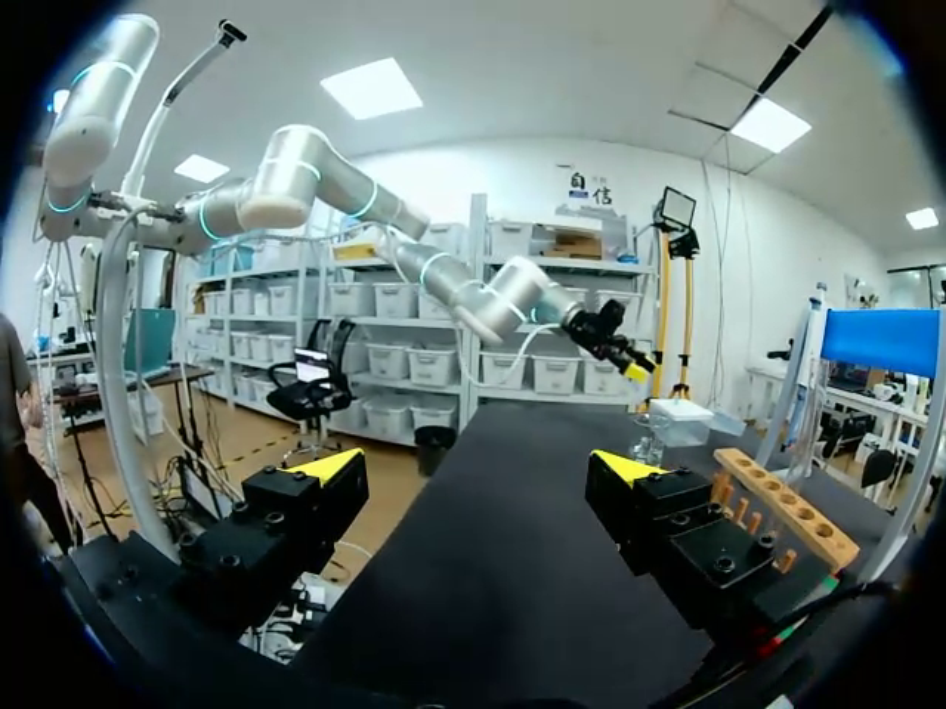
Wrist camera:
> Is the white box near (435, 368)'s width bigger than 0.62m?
Nope
